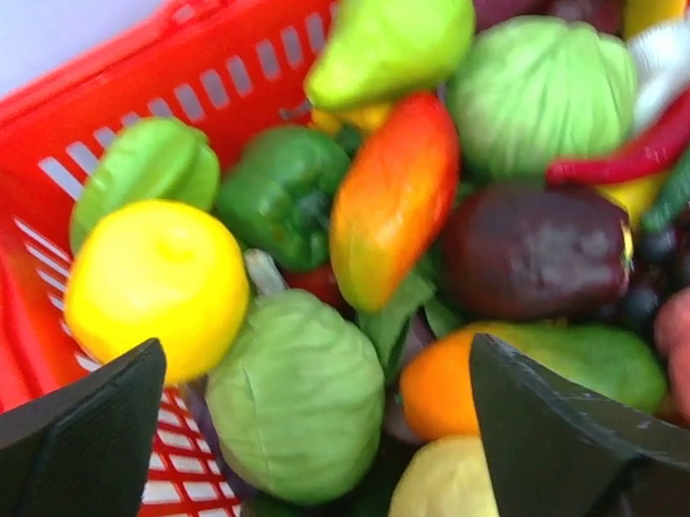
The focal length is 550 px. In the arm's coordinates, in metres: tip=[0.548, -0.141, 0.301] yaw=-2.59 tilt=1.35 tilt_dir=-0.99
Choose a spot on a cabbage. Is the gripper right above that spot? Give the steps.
Cabbage: pixel (298, 381)
Going straight down, the gripper lands at: (345, 419)
Offset right in the image ≈ -0.019 m
Offset up in the image ≈ 0.015 m
Image right, in the arm's axes = (cos(yaw), sin(yaw)) = (cos(-2.59), sin(-2.59)) = (-0.852, -0.524)
Image up, in the arm's axes = (-sin(yaw), cos(yaw)) = (0.524, -0.852)
Move = offset right * image right + offset up * image up = -0.019 * (-0.852, -0.524) + 0.015 * (0.524, -0.852) = (0.024, -0.003) m
Goal = tip + move = (0.548, -0.141) + (0.024, -0.003) = (0.572, -0.144) m
Length of the move = sqrt(0.024^2 + (-0.003)^2) = 0.024 m
Lined up (within 0.02 m)? 0.024 >= 0.02, so no
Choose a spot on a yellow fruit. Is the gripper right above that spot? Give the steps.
Yellow fruit: pixel (157, 286)
Going straight down, the gripper lands at: (345, 419)
Offset right in the image ≈ -0.070 m
Offset up in the image ≈ 0.044 m
Image right, in the arm's axes = (cos(yaw), sin(yaw)) = (cos(-2.59), sin(-2.59)) = (-0.852, -0.524)
Image up, in the arm's axes = (-sin(yaw), cos(yaw)) = (0.524, -0.852)
Move = offset right * image right + offset up * image up = -0.070 * (-0.852, -0.524) + 0.044 * (0.524, -0.852) = (0.083, -0.001) m
Goal = tip + move = (0.548, -0.141) + (0.083, -0.001) = (0.631, -0.142) m
Length of the move = sqrt(0.083^2 + (-0.001)^2) = 0.083 m
Lined up (within 0.02 m)? 0.083 >= 0.02, so no
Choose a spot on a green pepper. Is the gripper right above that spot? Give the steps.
Green pepper: pixel (286, 173)
Going straight down, the gripper lands at: (345, 419)
Offset right in the image ≈ -0.025 m
Offset up in the image ≈ 0.119 m
Image right, in the arm's axes = (cos(yaw), sin(yaw)) = (cos(-2.59), sin(-2.59)) = (-0.852, -0.524)
Image up, in the arm's axes = (-sin(yaw), cos(yaw)) = (0.524, -0.852)
Move = offset right * image right + offset up * image up = -0.025 * (-0.852, -0.524) + 0.119 * (0.524, -0.852) = (0.084, -0.088) m
Goal = tip + move = (0.548, -0.141) + (0.084, -0.088) = (0.632, -0.229) m
Length of the move = sqrt(0.084^2 + (-0.088)^2) = 0.122 m
Lined up (within 0.02 m)? 0.122 >= 0.02, so no
